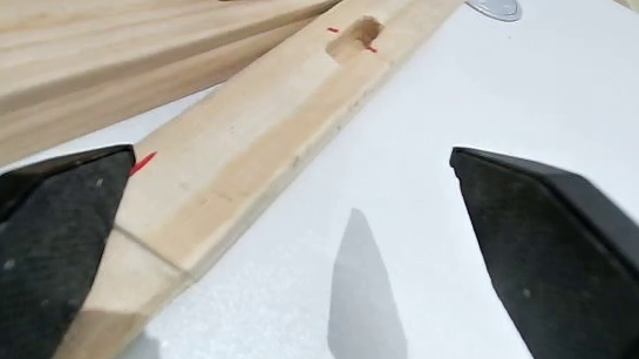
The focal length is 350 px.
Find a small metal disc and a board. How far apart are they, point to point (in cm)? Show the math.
Small metal disc: pixel (493, 1), depth: about 25.0 cm
Board: pixel (216, 166), depth: about 10.5 cm
Offset across the image: about 19.2 cm
Depth offset = 25.0 - 10.5 = 14.5 cm
Total distance = sqrt(offset across the image^2 + depth offset^2) = sqrt(19.2^2 + 14.5^2) = 24.1 cm
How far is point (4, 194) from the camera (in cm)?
6.1
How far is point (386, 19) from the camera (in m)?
0.171
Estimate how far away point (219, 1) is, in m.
0.143
